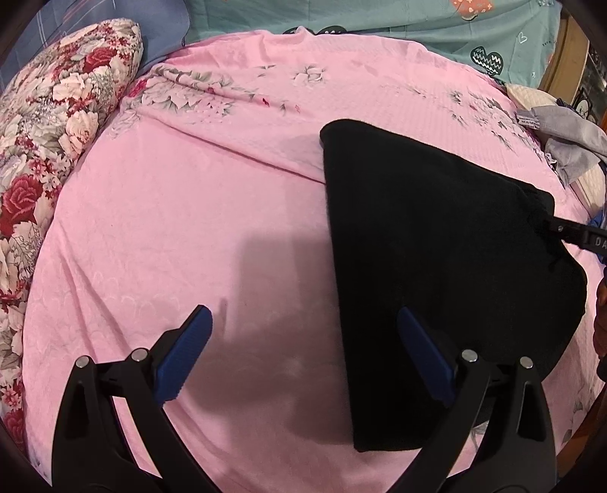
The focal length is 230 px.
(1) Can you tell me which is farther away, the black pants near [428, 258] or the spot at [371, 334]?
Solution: black pants near [428, 258]
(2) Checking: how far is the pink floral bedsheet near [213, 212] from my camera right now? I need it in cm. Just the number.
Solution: 17.6
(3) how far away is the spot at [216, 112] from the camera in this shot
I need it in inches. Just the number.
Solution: 9.5
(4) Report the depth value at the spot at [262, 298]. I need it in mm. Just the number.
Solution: 145
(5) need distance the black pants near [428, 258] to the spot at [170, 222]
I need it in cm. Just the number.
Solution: 19.6
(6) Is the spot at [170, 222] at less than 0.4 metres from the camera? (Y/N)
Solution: Y
